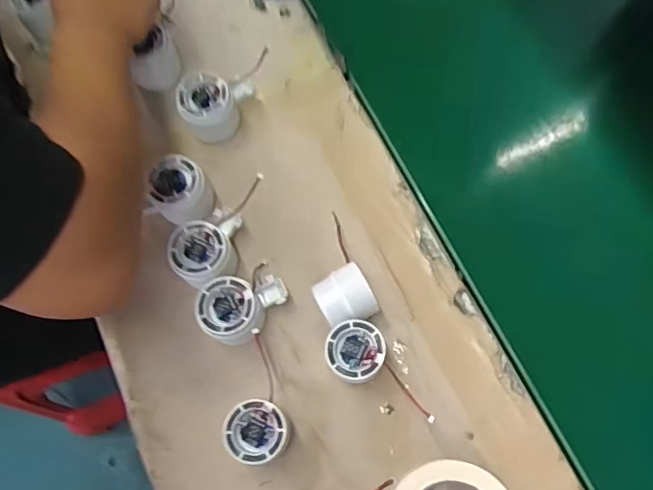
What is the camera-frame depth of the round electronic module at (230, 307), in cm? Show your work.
Edge pixels: (194, 312), (265, 313)
Actual span across the line of sight ≈ 6.7 cm
Apparent span = √((265 − 194)² + (313 − 312)²) = 71 px
Focal length ≈ 530 px
Depth = focal length × actual span / apparent span = 530 × 6.7 / 71 = 50.0 cm
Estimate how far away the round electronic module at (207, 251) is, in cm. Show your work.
Edge pixels: (167, 256), (238, 256)
Actual span across the line of sight ≈ 6.9 cm
Apparent span = 238 − 167 = 71 px
Depth = focal length × actual span / apparent span = 530 × 6.9 / 71 = 51.5 cm
